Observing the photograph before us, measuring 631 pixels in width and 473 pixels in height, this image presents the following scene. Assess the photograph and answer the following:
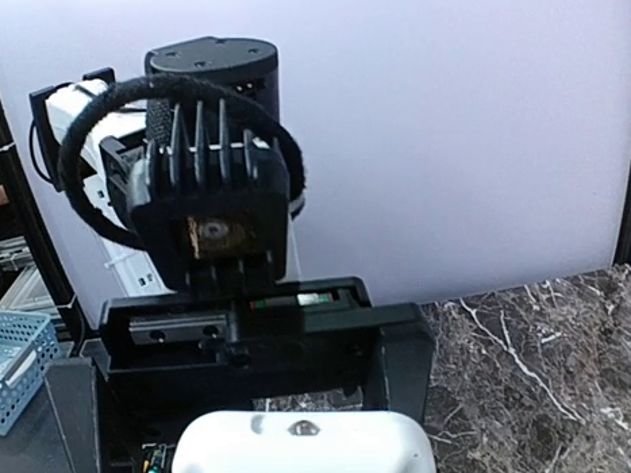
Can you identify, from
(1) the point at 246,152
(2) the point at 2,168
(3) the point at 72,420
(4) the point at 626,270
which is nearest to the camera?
(1) the point at 246,152

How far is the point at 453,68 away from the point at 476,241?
0.28m

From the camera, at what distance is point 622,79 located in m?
0.63

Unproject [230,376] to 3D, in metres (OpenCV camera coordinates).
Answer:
(-0.032, 0.053, 0.168)

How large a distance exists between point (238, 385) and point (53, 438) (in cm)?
54.0

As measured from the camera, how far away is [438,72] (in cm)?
60.2

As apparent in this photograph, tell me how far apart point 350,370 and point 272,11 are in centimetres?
51.0

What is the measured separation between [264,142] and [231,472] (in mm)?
72

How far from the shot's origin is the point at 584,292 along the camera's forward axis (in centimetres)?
67.3

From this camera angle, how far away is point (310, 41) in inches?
22.35

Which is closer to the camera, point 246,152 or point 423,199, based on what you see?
point 246,152

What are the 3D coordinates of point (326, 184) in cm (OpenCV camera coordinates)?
(1.5, -7.4, 65.9)

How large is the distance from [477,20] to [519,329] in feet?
1.45

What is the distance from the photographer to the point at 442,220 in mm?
701

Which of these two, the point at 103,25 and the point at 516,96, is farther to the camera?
the point at 516,96

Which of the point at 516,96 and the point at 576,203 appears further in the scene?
the point at 576,203

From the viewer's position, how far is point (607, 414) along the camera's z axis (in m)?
0.46

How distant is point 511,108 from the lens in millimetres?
634

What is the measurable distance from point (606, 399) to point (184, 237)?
58.0 centimetres

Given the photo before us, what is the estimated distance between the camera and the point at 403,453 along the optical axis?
2.83 inches

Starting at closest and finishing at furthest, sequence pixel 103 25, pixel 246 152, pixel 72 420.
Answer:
pixel 246 152 < pixel 72 420 < pixel 103 25

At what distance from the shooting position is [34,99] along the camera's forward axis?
382 mm

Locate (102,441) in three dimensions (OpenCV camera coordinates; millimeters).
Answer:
(-67, 64, 125)
